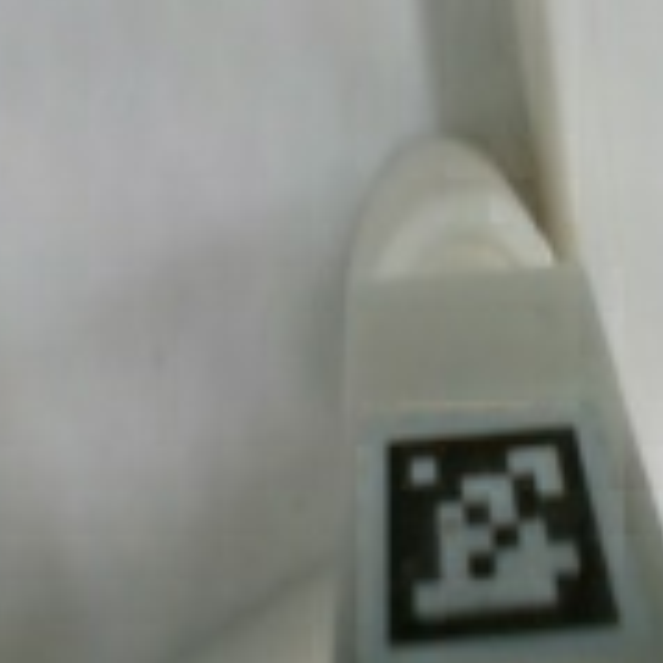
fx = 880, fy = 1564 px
* **which farther the point at column 426, row 225 vs the point at column 125, row 119:** the point at column 125, row 119
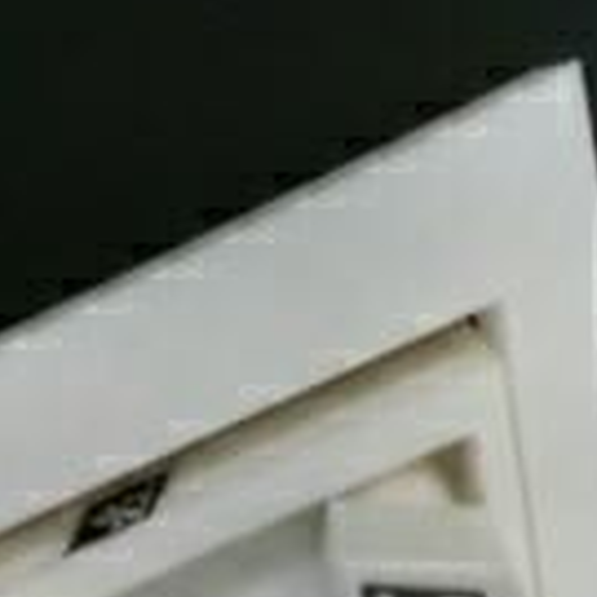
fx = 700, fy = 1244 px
* **which farther the point at column 130, row 59 vs the point at column 320, row 187:** the point at column 130, row 59
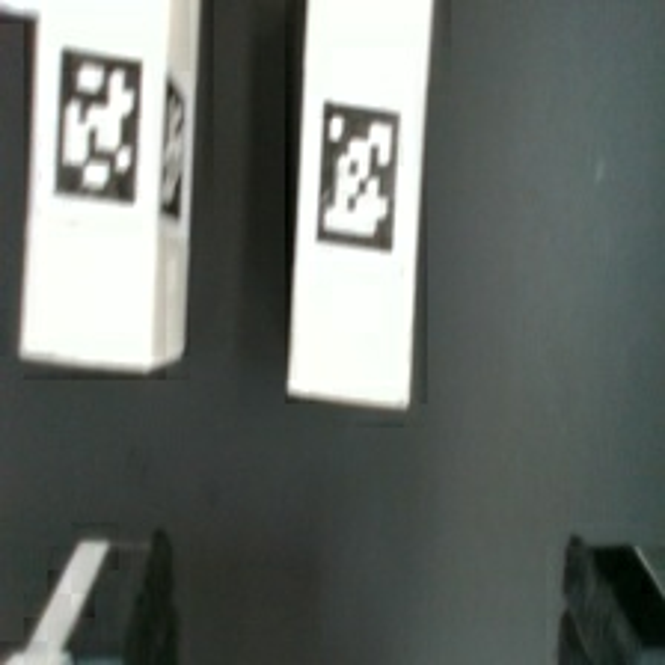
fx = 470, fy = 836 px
* **which farther the point at column 497, row 437 vs the point at column 339, row 295:** the point at column 497, row 437
